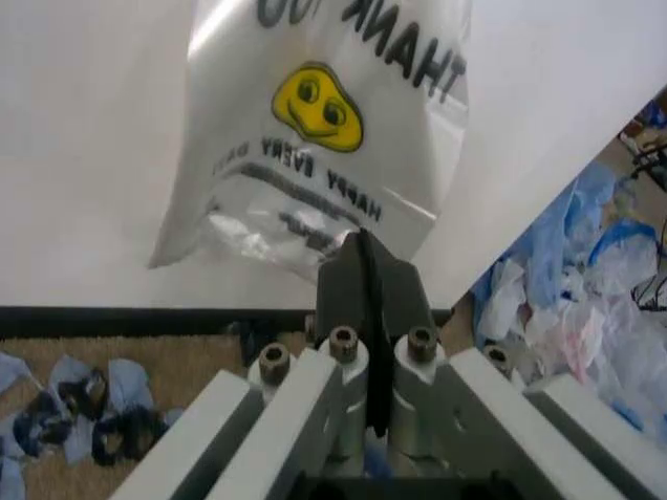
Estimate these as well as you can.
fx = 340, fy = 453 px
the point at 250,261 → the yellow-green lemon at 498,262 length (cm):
no yellow-green lemon in this image
